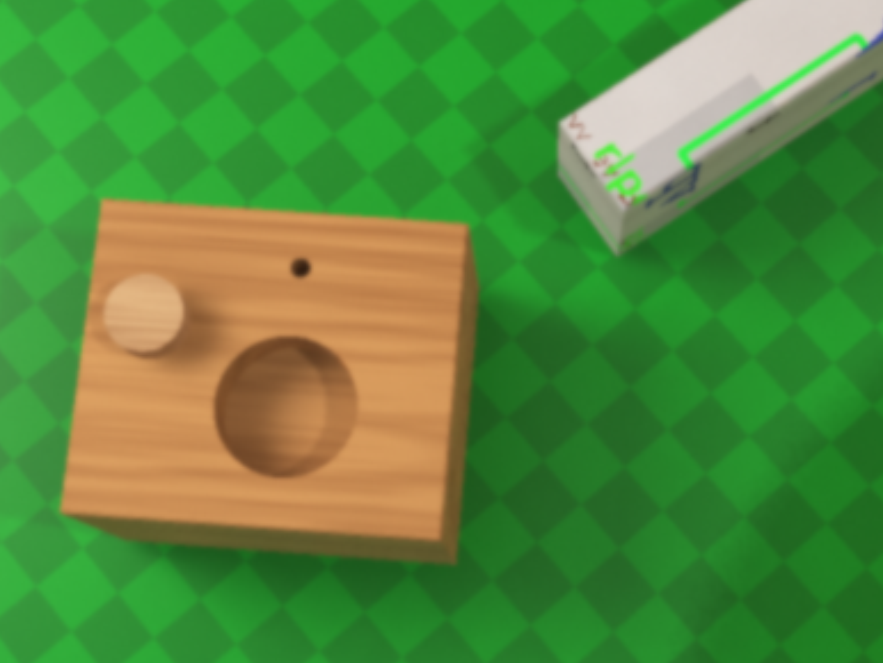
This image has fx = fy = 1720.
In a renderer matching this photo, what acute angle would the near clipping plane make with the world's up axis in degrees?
77°

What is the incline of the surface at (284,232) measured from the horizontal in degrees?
0°

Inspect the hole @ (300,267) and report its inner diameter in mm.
4 mm

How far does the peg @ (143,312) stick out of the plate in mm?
7 mm

